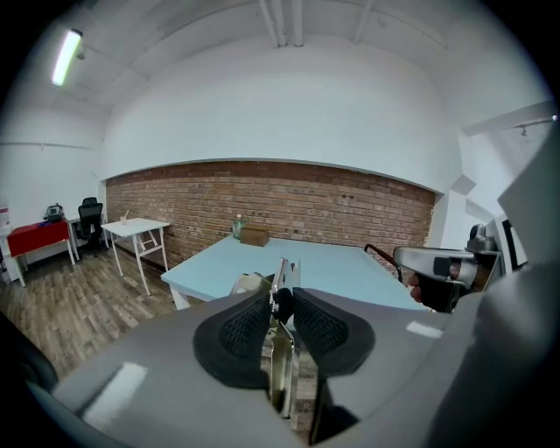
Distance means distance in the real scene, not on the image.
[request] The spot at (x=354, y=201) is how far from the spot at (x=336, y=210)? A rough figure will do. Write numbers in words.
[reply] One hundred eighty-four millimetres.
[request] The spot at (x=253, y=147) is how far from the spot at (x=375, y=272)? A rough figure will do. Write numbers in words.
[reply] One thousand two hundred twenty-three millimetres.
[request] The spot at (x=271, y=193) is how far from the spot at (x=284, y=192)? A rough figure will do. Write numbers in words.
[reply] One hundred fourteen millimetres.
